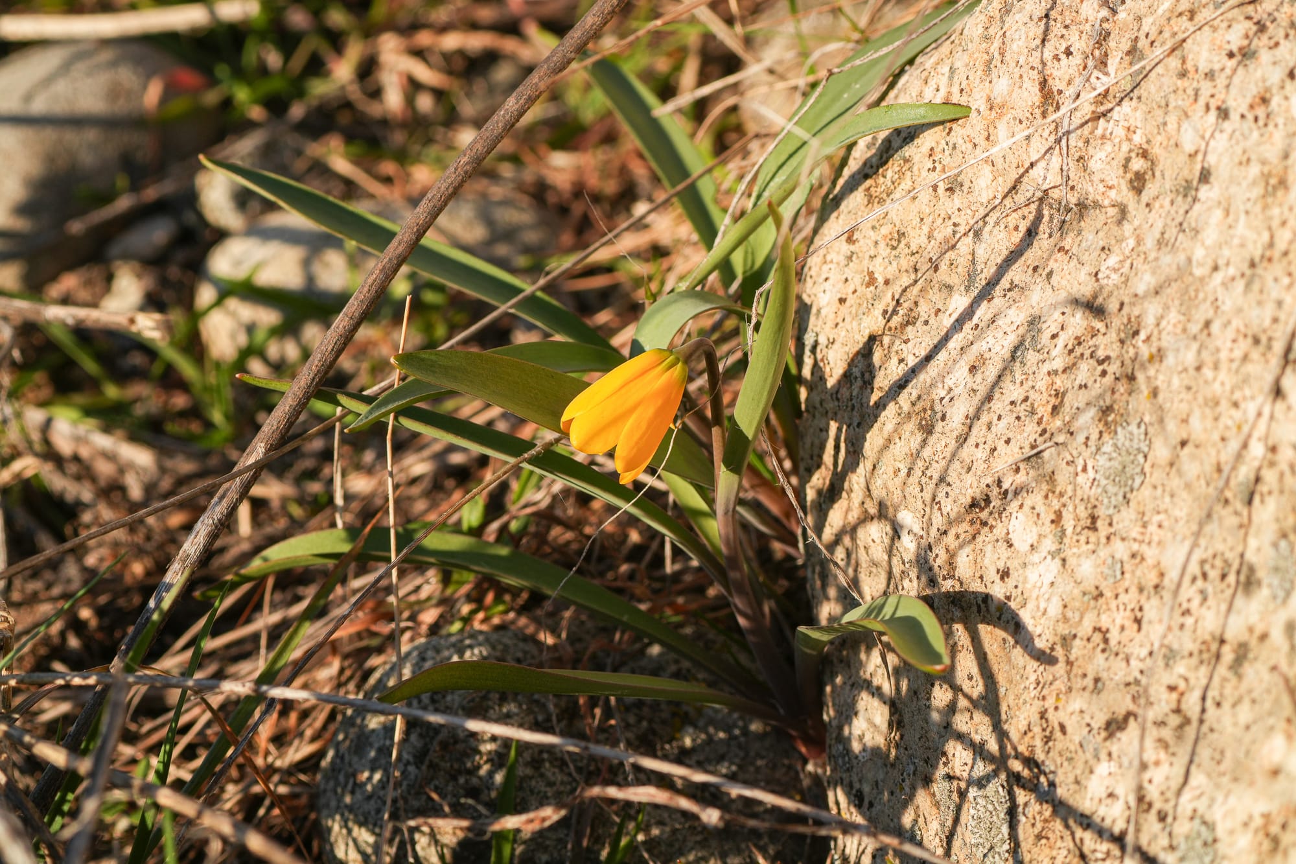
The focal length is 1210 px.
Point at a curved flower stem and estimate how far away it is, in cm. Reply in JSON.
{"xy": [736, 559], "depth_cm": 26.5}
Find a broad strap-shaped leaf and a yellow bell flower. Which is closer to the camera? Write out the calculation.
Broad strap-shaped leaf: at (495, 567), depth ≈ 28.6 cm
Yellow bell flower: at (628, 410), depth ≈ 22.9 cm
Comparison: 22.9 < 28.6
Closer: yellow bell flower
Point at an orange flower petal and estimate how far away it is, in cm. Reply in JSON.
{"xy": [649, 423], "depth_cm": 22.9}
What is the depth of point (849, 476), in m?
0.275
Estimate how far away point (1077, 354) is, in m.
0.228
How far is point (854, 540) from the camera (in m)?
0.273
